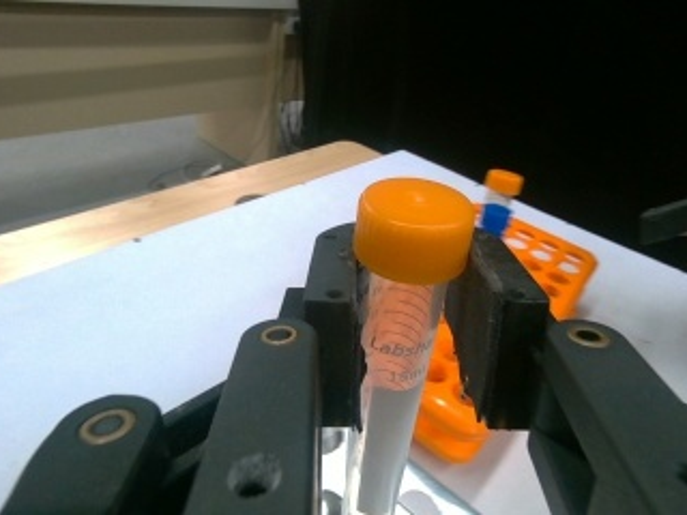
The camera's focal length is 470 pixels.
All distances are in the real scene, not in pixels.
The segment joining the spot at [597, 170] and the spot at [213, 224] has a length of 37 inches.
In this image, the depth of the spot at [213, 224] is roughly 18 inches.
The distance from the camera to the spot at [132, 357] is 12 inches.
Between the spot at [651, 202] and the spot at [529, 200], the one lying at greater depth is the spot at [529, 200].
